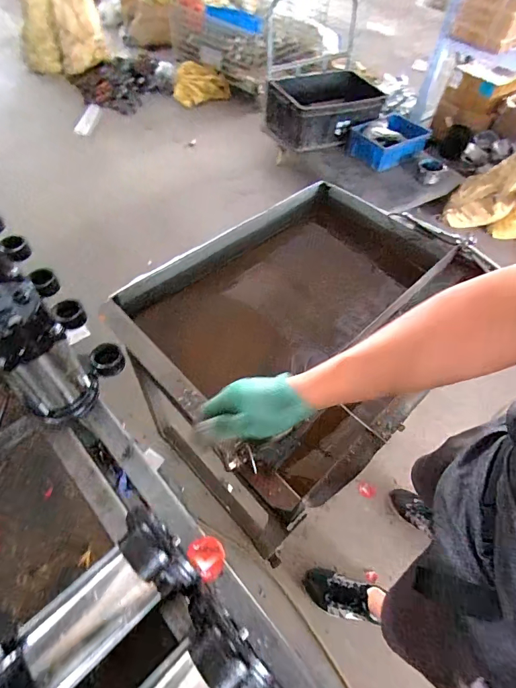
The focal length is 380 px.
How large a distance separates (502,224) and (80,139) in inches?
101.08

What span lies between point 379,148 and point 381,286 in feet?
4.648

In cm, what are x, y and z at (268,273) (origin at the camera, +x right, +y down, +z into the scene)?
(3.0, -20.1, 106.6)

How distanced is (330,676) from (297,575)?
9.79 inches

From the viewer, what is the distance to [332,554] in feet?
3.965

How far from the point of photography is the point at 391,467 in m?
1.428

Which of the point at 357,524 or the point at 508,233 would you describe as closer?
the point at 357,524

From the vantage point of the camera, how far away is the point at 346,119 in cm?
209.1

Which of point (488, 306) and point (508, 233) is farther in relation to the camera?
point (508, 233)

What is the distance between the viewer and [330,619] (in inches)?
43.37

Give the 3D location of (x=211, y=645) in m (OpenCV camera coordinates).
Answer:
(-0.043, 0.278, 0.346)

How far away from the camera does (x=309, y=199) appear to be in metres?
1.044

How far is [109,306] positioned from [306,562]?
0.999 meters

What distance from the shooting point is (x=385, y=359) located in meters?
0.410

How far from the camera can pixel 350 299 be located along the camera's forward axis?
1.107 meters

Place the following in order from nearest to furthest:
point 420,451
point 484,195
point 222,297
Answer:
point 222,297 < point 420,451 < point 484,195

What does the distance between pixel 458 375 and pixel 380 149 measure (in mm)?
2066

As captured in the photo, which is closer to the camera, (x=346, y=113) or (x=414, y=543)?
(x=414, y=543)

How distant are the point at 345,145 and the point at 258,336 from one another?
61.25 inches

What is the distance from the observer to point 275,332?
1.135m

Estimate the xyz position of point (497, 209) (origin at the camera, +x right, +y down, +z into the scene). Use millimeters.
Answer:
(1289, -725, 2022)

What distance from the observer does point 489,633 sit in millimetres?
402

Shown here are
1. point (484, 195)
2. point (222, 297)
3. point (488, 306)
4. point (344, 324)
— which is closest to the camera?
point (488, 306)
